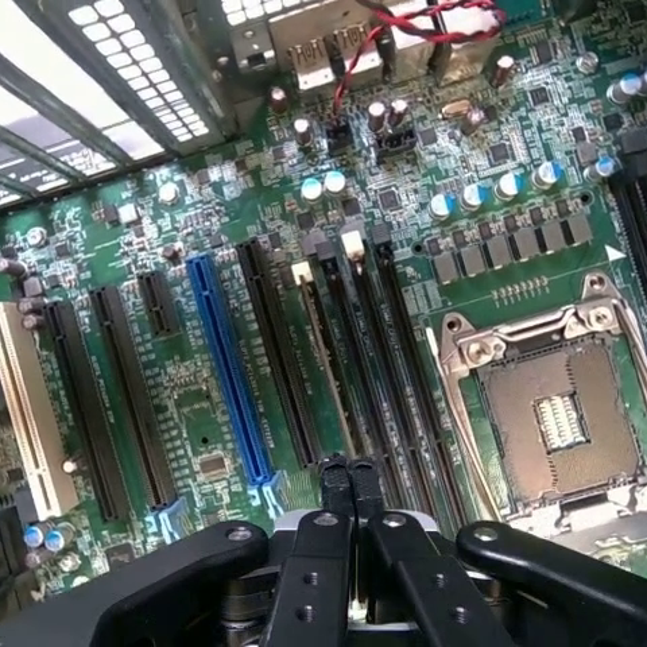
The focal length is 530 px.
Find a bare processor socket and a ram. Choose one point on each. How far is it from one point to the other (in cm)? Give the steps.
Bare processor socket: pixel (557, 419), depth ≈ 20.2 cm
Ram: pixel (328, 365), depth ≈ 20.6 cm
Difference across the image ≈ 9.0 cm
Depth difference = 20.6 − 20.2 = 0.4 cm
Straight-line distance = √(difference across the image² + depth difference²) = √(9.0² + 0.4²) = 9.0 cm
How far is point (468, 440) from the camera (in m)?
0.203
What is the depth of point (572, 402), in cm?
20.2
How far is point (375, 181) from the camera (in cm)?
20.8
